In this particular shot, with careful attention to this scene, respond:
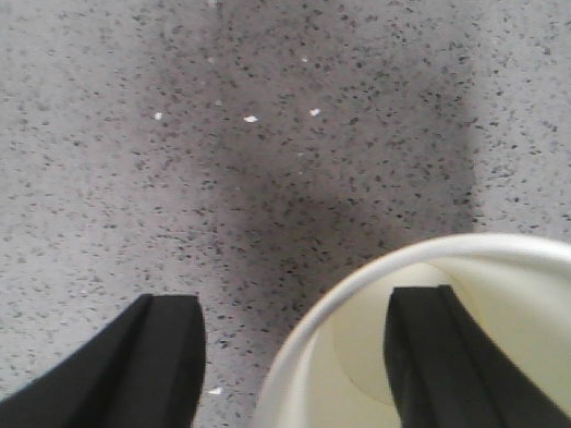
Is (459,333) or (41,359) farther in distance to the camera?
(41,359)

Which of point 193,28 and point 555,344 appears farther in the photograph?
point 193,28

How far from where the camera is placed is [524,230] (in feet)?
0.721

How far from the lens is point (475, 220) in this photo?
8.72 inches

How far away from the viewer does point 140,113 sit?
0.237m

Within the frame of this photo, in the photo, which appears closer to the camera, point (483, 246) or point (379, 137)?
point (483, 246)

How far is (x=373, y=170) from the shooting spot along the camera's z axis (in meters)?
0.226

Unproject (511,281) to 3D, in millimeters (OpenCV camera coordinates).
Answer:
(68, 20, 162)

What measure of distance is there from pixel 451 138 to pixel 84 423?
0.188m

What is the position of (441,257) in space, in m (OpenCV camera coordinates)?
(0.052, 0.014, 0.177)

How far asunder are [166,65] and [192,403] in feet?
0.565

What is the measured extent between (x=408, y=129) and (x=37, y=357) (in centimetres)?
18.9

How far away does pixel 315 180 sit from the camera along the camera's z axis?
0.750 feet

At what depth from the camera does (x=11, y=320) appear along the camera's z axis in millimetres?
241

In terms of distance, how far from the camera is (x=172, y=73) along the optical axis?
236 millimetres

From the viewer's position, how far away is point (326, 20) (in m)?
0.229

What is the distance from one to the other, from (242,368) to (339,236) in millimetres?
70

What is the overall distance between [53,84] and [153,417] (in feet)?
0.669

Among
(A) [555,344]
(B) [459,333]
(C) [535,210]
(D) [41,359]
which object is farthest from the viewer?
(D) [41,359]

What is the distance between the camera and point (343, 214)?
0.744ft

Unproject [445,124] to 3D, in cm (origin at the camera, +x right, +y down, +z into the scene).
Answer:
(6.7, -3.8, 22.3)

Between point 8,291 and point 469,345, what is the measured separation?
216mm

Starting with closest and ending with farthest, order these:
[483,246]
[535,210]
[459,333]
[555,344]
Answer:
[459,333] < [555,344] < [483,246] < [535,210]
